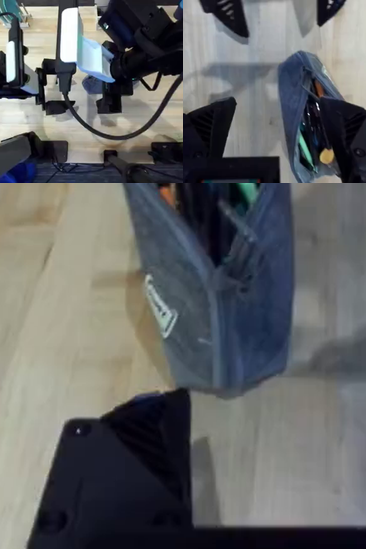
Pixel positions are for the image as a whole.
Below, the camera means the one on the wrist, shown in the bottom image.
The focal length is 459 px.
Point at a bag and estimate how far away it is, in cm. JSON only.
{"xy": [215, 298], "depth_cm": 23.6}
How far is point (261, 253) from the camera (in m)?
0.242
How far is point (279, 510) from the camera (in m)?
0.260
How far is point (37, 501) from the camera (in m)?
0.285
